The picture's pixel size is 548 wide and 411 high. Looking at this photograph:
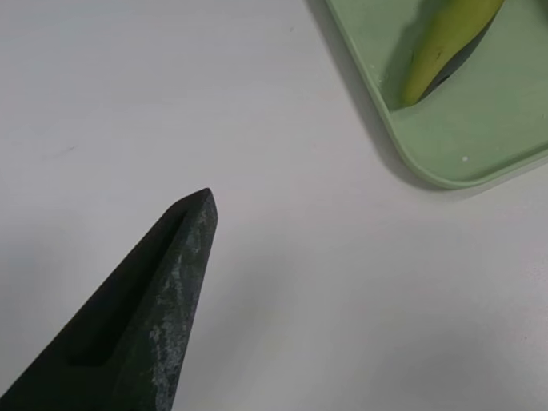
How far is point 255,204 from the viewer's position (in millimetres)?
259

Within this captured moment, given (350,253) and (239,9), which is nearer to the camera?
(350,253)

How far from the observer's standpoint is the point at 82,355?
0.082 meters

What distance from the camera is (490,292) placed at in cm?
24.8

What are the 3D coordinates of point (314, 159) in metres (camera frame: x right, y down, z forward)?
(0.022, -0.023, 0.264)

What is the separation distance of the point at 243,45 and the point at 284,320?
0.466 feet

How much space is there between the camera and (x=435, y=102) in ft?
0.877

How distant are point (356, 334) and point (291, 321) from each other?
32mm

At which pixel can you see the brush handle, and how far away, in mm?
(462, 11), 249 mm

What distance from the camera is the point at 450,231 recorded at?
10.04 inches

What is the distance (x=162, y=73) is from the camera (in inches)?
10.77

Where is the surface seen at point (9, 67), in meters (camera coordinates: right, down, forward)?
(-0.124, -0.065, 0.274)

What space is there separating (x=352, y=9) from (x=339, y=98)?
2.01 inches

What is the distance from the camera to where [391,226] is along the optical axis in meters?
0.256

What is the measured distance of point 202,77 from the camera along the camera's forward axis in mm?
273

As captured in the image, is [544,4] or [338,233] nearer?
[338,233]

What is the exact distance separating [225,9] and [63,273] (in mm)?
153
